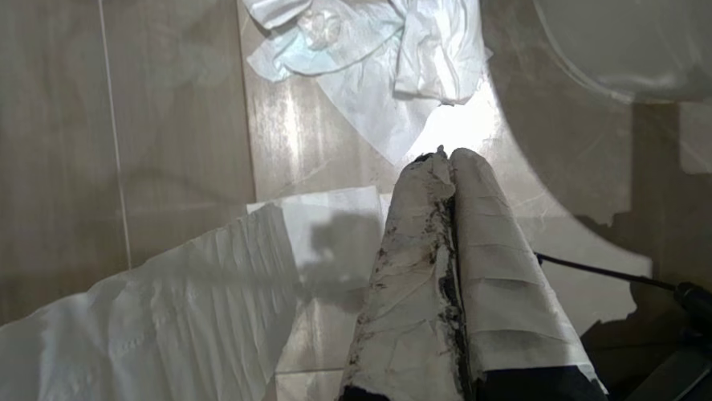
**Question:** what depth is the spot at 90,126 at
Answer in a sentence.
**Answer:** Looking through the camera, the spot at 90,126 is about 13.4 in away.

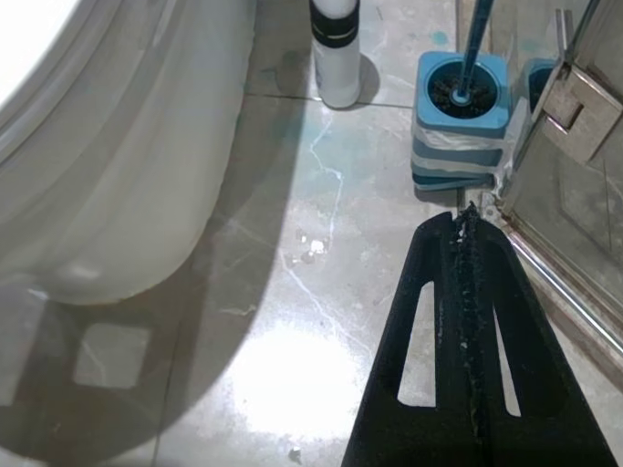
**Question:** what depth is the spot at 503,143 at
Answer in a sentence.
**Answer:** Looking through the camera, the spot at 503,143 is about 24.7 in away.

